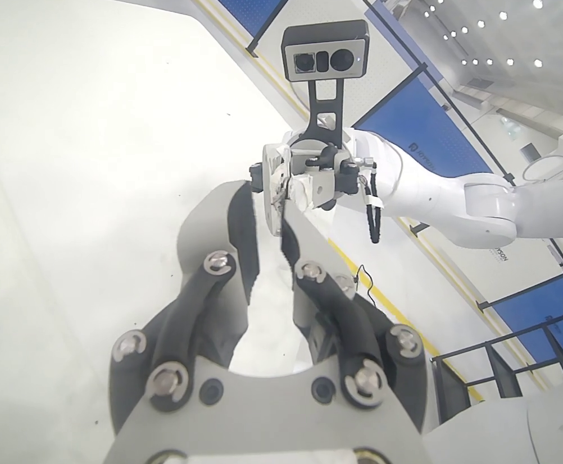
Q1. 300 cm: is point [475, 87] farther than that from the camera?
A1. yes

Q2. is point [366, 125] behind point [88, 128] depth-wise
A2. yes

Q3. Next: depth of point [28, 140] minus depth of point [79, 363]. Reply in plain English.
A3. How much farther point [28, 140] is than point [79, 363] from the camera: 3.9 cm.

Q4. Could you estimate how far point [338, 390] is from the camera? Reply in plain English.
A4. Point [338, 390] is at a depth of 7.0 cm.

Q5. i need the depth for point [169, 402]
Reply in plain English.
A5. In camera coordinates, point [169, 402] has a depth of 6.6 cm.

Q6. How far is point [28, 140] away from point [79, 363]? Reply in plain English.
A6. Point [28, 140] and point [79, 363] are 20.1 cm apart.

